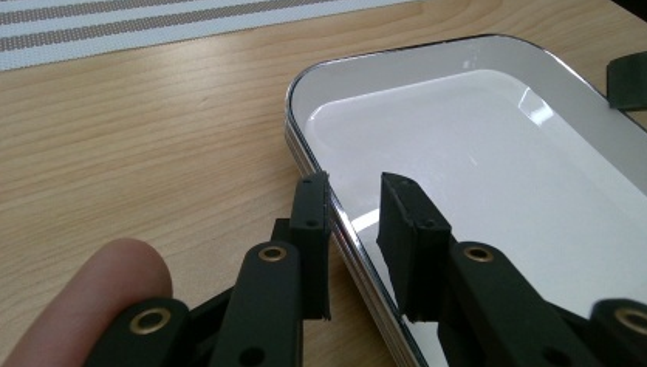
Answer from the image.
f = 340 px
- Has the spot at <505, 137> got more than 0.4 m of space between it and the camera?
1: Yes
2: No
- 2: No
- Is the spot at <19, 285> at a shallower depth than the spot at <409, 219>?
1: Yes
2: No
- 2: No
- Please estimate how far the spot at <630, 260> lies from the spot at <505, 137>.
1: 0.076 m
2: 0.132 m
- 1: 0.076 m
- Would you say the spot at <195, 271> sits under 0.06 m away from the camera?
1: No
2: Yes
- 1: No
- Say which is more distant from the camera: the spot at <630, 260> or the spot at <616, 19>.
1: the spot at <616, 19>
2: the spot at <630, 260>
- 1: the spot at <616, 19>
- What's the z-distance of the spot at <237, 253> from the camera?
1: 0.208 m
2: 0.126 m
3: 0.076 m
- 2: 0.126 m
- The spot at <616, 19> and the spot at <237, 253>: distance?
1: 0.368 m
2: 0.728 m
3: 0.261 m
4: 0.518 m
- 1: 0.368 m
